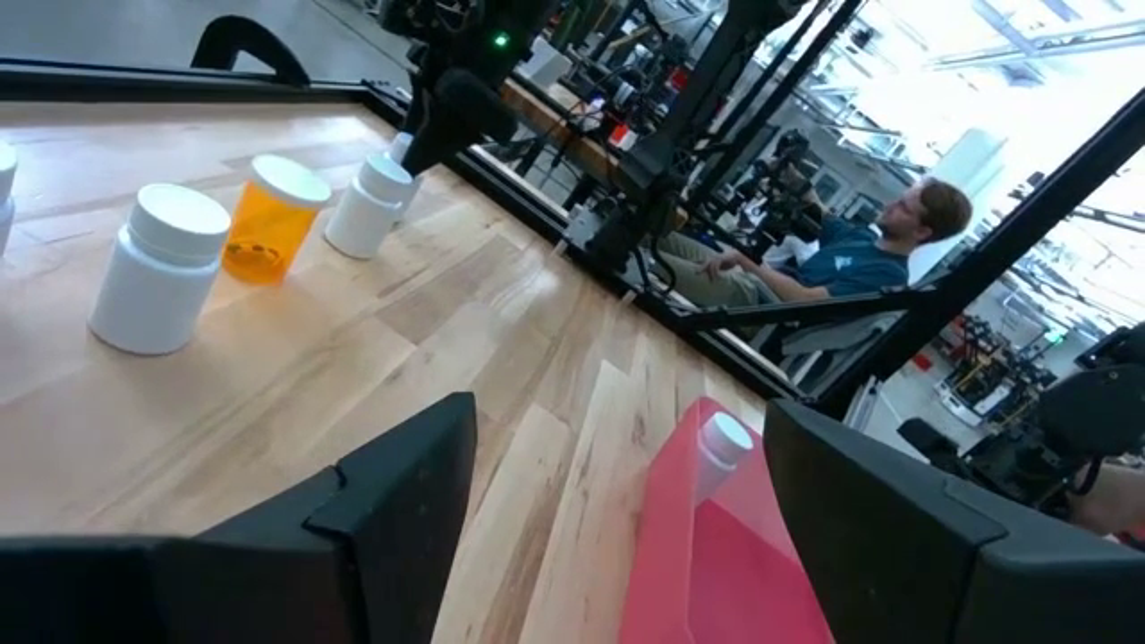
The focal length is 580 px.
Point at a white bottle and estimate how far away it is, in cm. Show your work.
Location: (165, 265)
Opposite edges: (134, 353), (188, 190)
Size in the image = √((188 − 134)² + (353 − 190)²) = 172 px
Real size ≈ 7.8 cm
Distance = focal length × real size / size in the image = 580 × 7.8 / 172 = 26.3 cm
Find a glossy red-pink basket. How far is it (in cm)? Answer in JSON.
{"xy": [721, 591], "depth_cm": 38.7}
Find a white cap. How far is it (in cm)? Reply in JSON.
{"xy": [283, 176], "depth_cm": 32.8}
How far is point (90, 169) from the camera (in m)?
0.337
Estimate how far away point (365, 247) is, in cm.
43.7
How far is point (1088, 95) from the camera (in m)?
4.013
